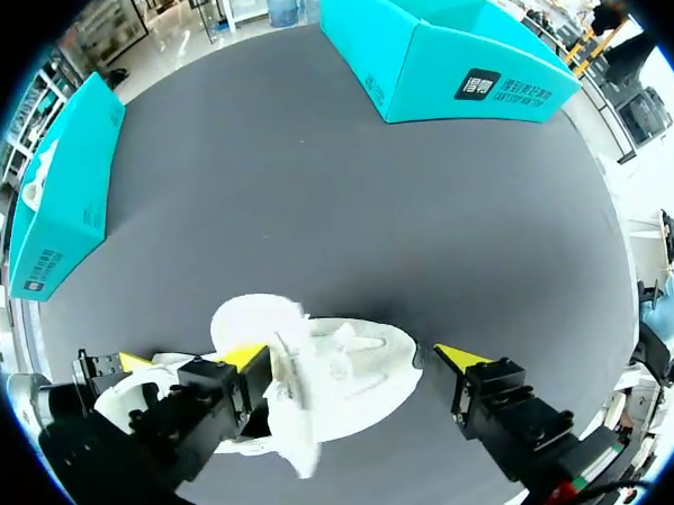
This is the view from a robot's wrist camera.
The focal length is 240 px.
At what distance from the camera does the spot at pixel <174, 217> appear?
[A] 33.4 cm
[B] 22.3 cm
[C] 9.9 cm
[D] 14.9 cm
[B]
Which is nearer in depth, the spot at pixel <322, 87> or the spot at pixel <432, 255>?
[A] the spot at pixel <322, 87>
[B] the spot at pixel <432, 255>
[B]
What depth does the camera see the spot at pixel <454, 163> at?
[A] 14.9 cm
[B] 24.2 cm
[B]
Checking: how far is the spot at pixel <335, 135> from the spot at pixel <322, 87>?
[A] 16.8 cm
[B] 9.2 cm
[B]
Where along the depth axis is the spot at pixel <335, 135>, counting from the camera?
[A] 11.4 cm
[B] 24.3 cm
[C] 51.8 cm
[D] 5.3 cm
[B]
